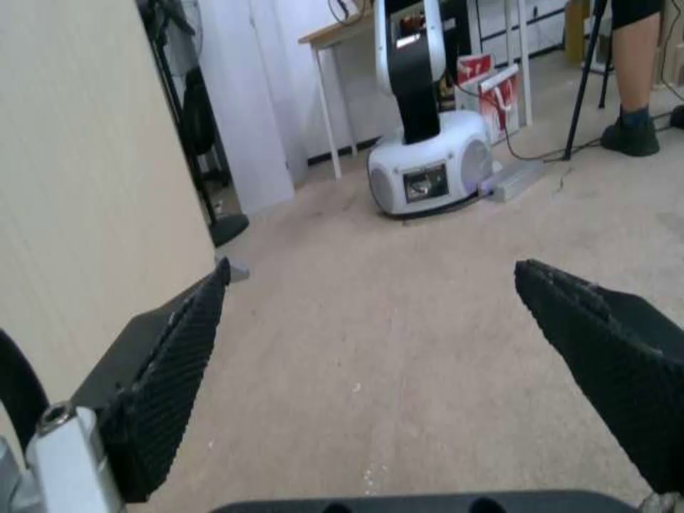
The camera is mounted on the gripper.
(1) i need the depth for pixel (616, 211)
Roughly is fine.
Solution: 1.0 m
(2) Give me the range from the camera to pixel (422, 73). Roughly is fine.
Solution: 1.3 m
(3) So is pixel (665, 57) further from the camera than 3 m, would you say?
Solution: no
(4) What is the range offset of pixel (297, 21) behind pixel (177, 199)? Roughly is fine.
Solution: 1.2 m
